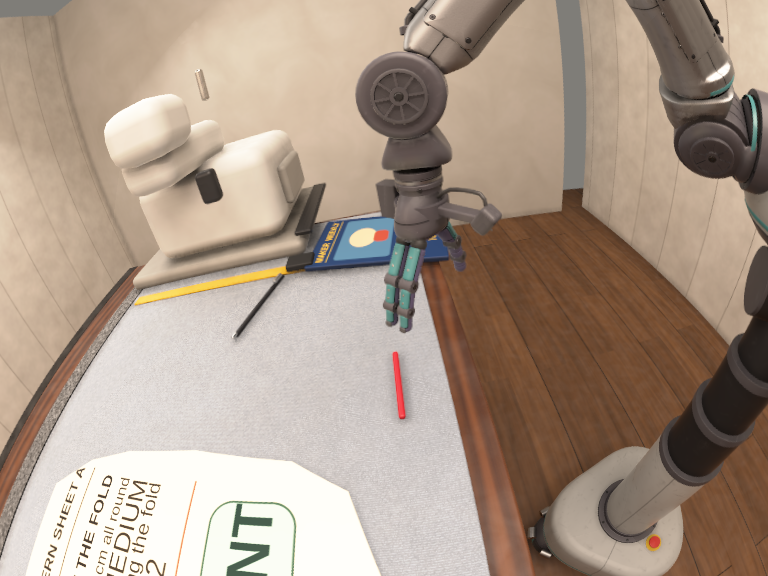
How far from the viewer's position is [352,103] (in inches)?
79.76

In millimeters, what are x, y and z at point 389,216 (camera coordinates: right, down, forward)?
(5, -61, 294)

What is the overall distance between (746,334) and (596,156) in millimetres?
2399

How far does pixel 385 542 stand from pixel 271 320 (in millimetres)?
496

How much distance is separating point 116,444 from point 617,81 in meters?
2.817

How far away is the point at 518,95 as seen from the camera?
2.013 metres

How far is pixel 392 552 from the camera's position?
0.308m

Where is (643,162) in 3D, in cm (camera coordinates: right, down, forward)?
(160.2, -77.5, 163.6)

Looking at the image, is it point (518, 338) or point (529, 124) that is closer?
point (518, 338)

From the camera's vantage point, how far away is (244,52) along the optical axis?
1.757 m

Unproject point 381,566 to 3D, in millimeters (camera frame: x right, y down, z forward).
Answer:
(-3, 303, 295)

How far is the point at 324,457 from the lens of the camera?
42.5 centimetres

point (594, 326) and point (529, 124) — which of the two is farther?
point (529, 124)

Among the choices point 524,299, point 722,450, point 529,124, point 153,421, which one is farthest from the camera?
point 529,124

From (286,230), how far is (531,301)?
132.9 cm

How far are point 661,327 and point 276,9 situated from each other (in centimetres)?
285.2

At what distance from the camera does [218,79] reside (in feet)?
6.024

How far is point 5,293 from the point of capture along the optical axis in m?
1.181

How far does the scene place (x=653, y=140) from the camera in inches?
58.37

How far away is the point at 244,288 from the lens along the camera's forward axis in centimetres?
82.4

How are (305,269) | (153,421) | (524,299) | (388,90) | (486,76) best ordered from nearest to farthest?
(388,90), (153,421), (305,269), (524,299), (486,76)

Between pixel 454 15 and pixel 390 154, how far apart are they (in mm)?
105
